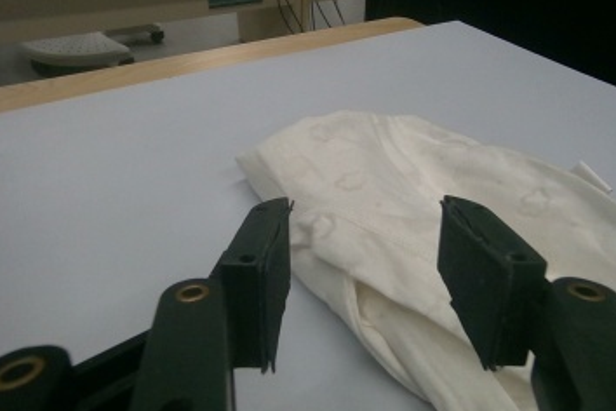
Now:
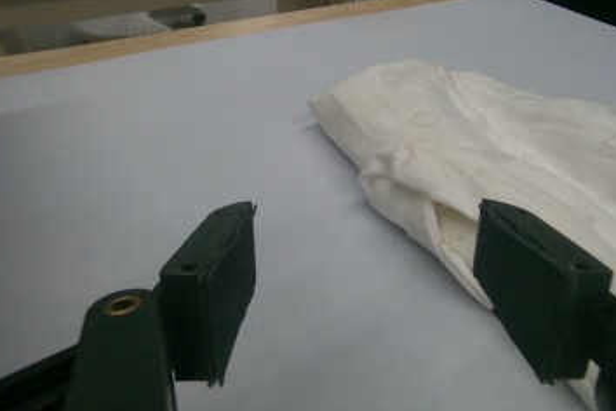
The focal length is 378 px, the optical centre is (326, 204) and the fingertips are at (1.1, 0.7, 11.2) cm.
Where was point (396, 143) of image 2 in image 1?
[318, 211]
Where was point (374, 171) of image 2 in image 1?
[297, 242]
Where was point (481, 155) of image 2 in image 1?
[403, 224]
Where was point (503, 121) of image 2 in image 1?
[435, 172]
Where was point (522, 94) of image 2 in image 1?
[456, 139]
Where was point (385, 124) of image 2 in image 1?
[309, 187]
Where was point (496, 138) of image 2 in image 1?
[427, 193]
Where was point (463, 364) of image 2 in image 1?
out of view
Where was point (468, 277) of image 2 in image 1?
[386, 358]
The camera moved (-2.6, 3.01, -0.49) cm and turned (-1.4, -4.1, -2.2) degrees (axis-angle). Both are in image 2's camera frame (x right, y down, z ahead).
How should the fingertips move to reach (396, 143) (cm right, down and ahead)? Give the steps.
Match in image 1: (318, 211)
Lens distortion: small
With the camera's turn undone = (318, 211) rotated by (1.4, 4.1, 2.2) degrees = (345, 202)
Shift in y = 202 - 143 = 59 px
Pixels from centre = 202 - 204 = -2 px
Depth = (focal length × move down - pixels from centre × move ahead) / shift = (378 × 3.01 - (-2) × (-0.49)) / 59 = (1137.78 - 0.98) / 59 = 1136.8 / 59 = 19.3 cm
Right of the camera = (x - centre x) × depth / focal length = (396 - 326) × 19.3 / 378 = 3.6 cm
Down from the camera = (y - centre y) × depth / focal length = (143 - 204) × 19.3 / 378 = -3.1 cm
Offset = (right, down, depth) - fingertips = (3.6, -3.1, 19.3) - (1.1, 0.7, 11.2) = (2.5, -3.8, 8.1) cm
Between the fingers? no
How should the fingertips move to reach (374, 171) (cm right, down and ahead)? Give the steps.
Match in image 1: (297, 242)
Lens distortion: small
With the camera's turn undone = (297, 242) rotated by (1.4, 4.1, 2.2) degrees = (323, 232)
Shift in y = 232 - 171 = 61 px
Pixels from centre = 232 - 204 = 28 px
Depth = (focal length × move down - pixels from centre × move ahead) / shift = (378 × 3.01 - 28 × (-0.49)) / 61 = (1137.78 - (-13.72)) / 61 = 1151.5 / 61 = 18.9 cm
Right of the camera = (x - centre x) × depth / focal length = (374 - 326) × 18.9 / 378 = 2.4 cm
Down from the camera = (y - centre y) × depth / focal length = (171 - 204) × 18.9 / 378 = -1.6 cm
Offset = (right, down, depth) - fingertips = (2.4, -1.6, 18.9) - (1.1, 0.7, 11.2) = (1.3, -2.3, 7.7) cm
Between the fingers? no
